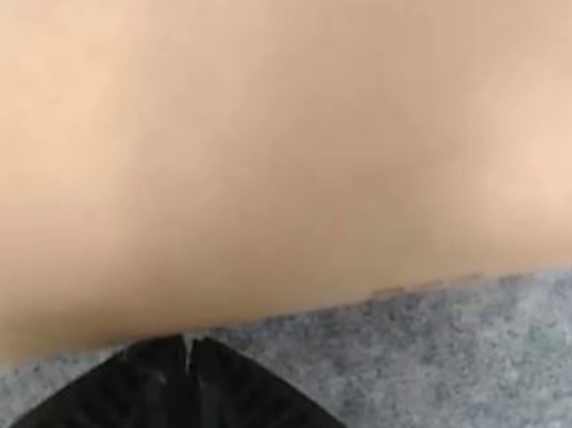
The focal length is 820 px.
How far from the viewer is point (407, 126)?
0.276ft

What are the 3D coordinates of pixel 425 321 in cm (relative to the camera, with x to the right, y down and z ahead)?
(2.4, 1.9, 14.7)

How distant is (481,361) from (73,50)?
9.5 centimetres

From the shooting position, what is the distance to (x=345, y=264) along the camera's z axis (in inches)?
3.72

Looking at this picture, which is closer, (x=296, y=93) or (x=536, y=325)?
(x=296, y=93)

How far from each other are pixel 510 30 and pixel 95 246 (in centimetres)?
4.9

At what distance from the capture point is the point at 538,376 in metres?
0.150

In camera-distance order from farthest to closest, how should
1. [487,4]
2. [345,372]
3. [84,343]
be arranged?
[345,372] > [84,343] > [487,4]

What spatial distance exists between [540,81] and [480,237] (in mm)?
18

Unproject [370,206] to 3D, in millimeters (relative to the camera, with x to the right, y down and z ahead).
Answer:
(9, -1, 89)

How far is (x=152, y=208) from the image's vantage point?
8.9 centimetres

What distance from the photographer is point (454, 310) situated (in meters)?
0.147

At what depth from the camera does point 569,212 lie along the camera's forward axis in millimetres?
90

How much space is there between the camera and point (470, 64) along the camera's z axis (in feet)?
0.269

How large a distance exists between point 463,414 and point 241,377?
0.051 m

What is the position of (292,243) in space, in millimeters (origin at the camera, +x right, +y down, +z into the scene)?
(1, 3, 92)

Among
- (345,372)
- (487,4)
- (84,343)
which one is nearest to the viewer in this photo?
(487,4)

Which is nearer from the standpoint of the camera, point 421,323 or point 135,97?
point 135,97

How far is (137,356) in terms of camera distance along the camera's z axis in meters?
0.117

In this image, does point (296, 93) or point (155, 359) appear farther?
point (155, 359)

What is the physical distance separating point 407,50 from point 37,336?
2.25 inches

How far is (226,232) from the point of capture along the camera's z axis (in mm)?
91
